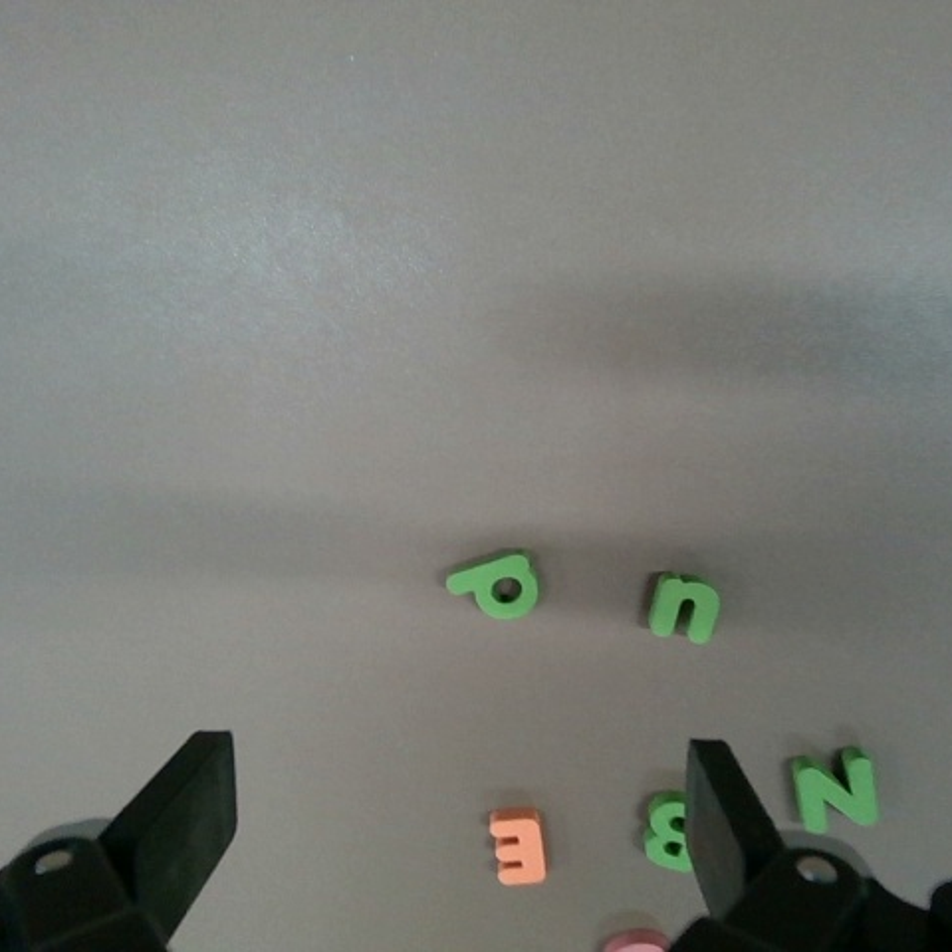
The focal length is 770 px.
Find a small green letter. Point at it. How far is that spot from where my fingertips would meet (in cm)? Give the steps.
Where the fingertips would meet: at (461, 775), depth ≈ 16.4 cm
Small green letter: at (500, 584), depth ≈ 30.0 cm
Forward = object depth - fingertip depth = 30.0 - 16.4 = 13.6 cm
Right of the fingertips ≈ 0.7 cm
Down from the fingertips ≈ -2.4 cm
Distance = sqrt(forward^2 + right^2 + down^2) = sqrt(13.6^2 + 0.7^2 + (-2.4)^2) = 13.8 cm
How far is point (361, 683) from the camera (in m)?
0.313
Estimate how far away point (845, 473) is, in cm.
28.6
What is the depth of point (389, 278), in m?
0.274
